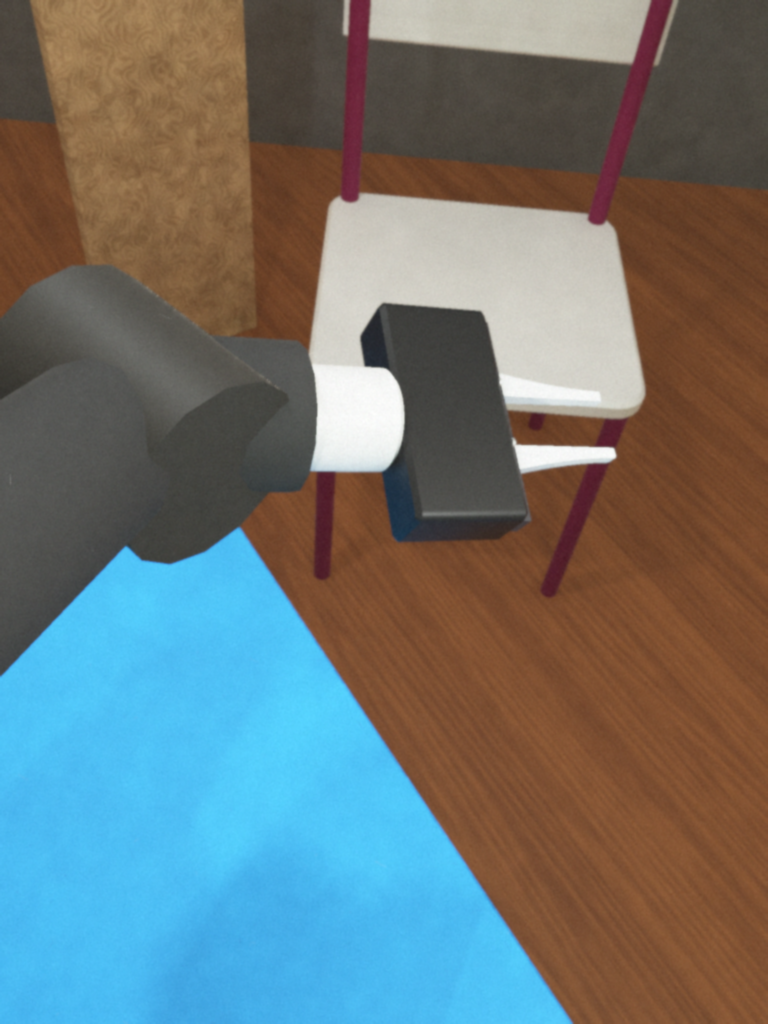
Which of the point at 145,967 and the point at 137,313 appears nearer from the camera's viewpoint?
the point at 137,313

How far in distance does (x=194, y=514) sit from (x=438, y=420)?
125mm

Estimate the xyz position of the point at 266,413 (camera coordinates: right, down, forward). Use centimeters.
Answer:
(-4.9, -4.1, 38.8)

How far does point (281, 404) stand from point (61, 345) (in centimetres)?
9.1

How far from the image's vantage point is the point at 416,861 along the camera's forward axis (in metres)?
0.605

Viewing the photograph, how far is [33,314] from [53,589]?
14.2 centimetres

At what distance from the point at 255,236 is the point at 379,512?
819 millimetres

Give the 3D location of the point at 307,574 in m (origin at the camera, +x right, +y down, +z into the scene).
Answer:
(-0.127, 0.104, 1.535)

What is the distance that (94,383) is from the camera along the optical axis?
0.346 m

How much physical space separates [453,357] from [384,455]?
0.066 meters

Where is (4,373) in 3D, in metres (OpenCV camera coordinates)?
(-0.156, -0.057, 0.381)

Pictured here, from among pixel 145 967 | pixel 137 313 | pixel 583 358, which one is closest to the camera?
pixel 137 313

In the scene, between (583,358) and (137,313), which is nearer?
(137,313)

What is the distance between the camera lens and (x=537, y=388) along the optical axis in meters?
0.489

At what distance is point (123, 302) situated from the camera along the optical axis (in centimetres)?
38.4

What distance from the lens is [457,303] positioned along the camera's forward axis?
1.276m

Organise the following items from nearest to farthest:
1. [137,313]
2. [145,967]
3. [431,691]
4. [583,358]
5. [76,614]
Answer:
[137,313] → [145,967] → [76,614] → [583,358] → [431,691]

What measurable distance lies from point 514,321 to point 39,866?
36.26 inches

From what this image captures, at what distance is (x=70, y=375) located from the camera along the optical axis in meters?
0.348

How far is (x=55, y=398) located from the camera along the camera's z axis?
331 millimetres

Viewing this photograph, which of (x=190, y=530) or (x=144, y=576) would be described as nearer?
(x=190, y=530)

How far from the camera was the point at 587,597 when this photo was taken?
154.9cm

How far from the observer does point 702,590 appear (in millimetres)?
1576
